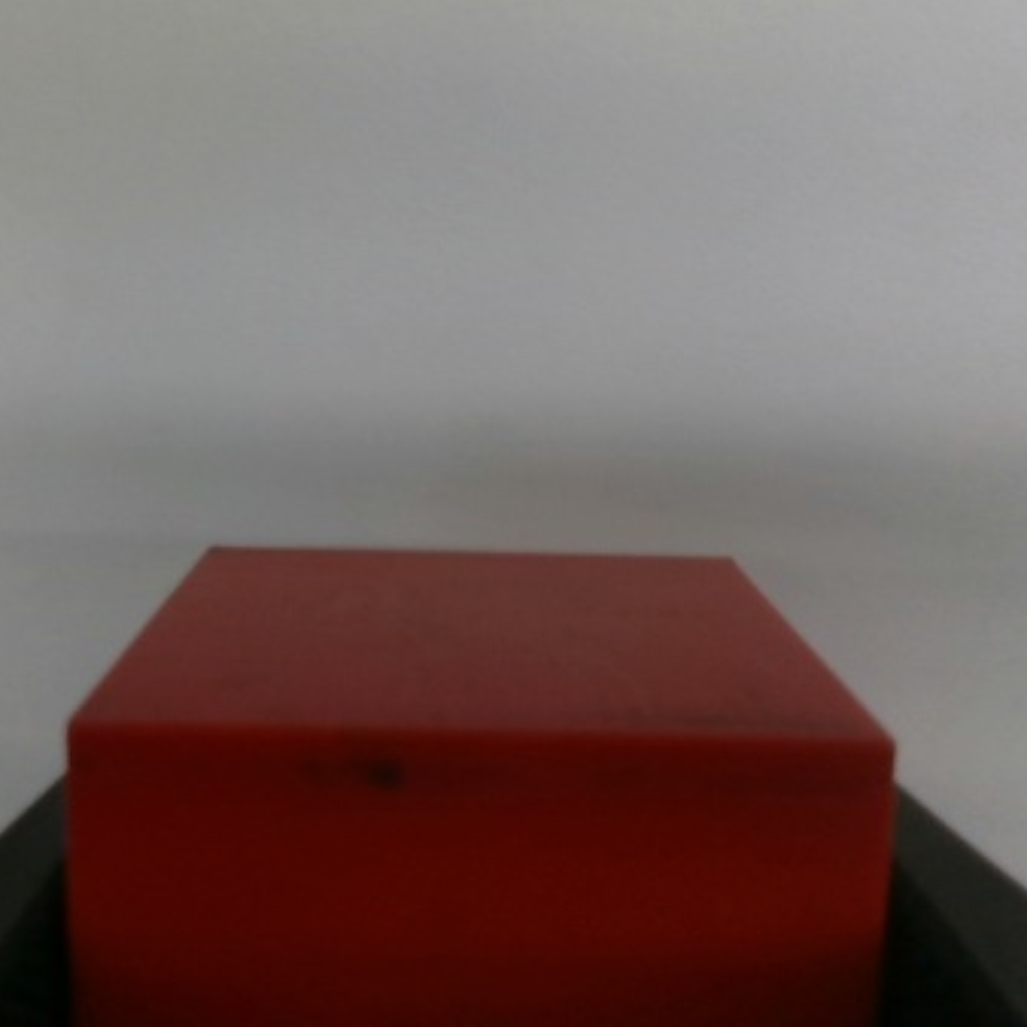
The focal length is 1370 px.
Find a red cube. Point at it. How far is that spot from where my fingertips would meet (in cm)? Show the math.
Where the fingertips would meet: pixel (494, 843), depth: about 11.9 cm
Red cube: pixel (478, 815), depth: about 8.8 cm
Forward = object depth - fingertip depth = 8.8 - 11.9 = -3.1 cm
Right of the fingertips: about -0.3 cm
Down from the fingertips: about -1.0 cm
Total distance = sqrt(forward^2 + right^2 + down^2) = sqrt((-3.1)^2 + (-0.3)^2 + (-1.0)^2) = 3.3 cm
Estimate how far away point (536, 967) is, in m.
0.088
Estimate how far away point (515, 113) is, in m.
0.162
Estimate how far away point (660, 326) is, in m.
0.164
